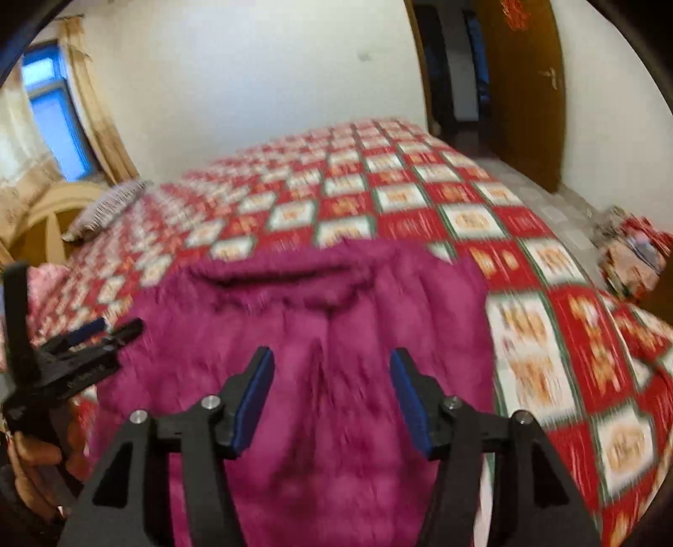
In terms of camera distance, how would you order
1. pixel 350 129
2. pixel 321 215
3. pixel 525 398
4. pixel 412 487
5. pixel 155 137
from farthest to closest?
pixel 155 137
pixel 350 129
pixel 321 215
pixel 525 398
pixel 412 487

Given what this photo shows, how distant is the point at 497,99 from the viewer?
1620 millimetres

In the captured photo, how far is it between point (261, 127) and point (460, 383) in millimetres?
2270

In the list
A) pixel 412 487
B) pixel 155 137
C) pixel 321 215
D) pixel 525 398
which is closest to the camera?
pixel 412 487

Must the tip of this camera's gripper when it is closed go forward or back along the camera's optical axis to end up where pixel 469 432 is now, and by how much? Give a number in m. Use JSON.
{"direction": "back", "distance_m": 0.069}

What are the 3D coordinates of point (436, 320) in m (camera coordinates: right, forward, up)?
(0.092, 0.208, -0.027)

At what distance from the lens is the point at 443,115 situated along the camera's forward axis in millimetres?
2924

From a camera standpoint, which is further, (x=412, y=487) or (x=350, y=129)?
(x=350, y=129)

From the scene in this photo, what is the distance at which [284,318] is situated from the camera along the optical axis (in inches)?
10.72

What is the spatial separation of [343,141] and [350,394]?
0.924m

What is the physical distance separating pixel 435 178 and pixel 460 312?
40.6cm

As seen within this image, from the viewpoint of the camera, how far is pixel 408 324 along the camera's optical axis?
208 mm

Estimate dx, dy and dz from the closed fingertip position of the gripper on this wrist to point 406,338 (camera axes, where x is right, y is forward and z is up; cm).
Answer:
(6.0, 7.1, -0.3)

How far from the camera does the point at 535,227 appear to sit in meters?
0.321

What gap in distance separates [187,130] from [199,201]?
1.664 m

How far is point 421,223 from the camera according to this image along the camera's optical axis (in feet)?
1.254

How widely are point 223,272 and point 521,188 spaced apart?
2313 mm

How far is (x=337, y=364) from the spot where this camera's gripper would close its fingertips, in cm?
9.2

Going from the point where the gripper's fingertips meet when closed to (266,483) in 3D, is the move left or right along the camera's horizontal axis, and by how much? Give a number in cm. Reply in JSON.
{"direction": "left", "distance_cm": 4.7}

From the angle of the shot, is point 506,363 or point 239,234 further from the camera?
point 239,234

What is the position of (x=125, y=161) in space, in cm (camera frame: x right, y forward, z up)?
(-164.6, 140.5, 102.3)

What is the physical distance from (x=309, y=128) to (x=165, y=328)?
6.881 ft

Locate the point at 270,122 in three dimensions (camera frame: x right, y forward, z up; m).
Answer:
(-0.490, 1.790, 1.377)

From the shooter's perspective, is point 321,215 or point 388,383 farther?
point 321,215

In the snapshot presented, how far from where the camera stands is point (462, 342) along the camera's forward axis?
17.9cm

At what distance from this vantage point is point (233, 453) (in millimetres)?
63

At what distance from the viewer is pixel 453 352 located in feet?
0.582
